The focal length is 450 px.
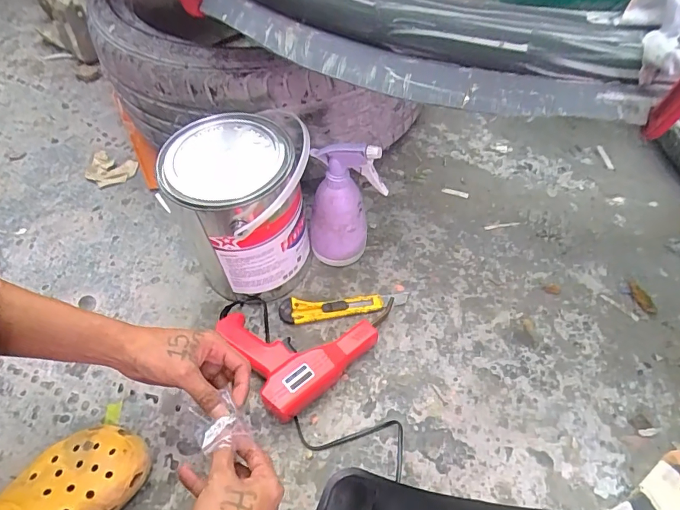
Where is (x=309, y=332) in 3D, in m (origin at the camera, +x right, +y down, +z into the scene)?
(-0.042, 0.106, 0.622)

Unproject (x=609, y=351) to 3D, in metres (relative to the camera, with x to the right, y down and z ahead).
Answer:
(0.357, 0.128, 0.599)

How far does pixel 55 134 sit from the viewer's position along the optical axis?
874mm

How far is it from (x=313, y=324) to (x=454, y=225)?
0.284 meters

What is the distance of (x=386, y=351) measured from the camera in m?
0.606

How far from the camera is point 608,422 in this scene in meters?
0.548

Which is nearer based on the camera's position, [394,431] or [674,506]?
[674,506]

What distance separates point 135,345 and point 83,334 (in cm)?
4.9

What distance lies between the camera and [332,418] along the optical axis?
555mm

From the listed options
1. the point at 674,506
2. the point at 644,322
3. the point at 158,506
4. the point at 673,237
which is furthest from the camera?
the point at 673,237

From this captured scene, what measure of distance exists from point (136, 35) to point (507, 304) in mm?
638

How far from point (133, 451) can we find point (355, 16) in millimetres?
525

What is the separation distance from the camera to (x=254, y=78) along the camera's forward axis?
590 mm

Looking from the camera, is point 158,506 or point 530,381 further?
point 530,381

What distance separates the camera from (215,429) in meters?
0.442

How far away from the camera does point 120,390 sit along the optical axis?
0.583 metres

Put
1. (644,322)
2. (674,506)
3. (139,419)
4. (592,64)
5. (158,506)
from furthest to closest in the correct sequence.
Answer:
(644,322)
(139,419)
(158,506)
(592,64)
(674,506)

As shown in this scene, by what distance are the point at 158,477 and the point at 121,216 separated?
0.424 meters

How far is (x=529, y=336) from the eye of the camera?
2.012ft

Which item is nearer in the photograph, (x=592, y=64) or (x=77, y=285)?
(x=592, y=64)

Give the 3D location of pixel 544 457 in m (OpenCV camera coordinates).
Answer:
(0.238, 0.235, 0.526)

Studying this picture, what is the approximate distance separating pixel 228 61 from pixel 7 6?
98.8 cm

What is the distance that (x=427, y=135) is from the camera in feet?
2.830
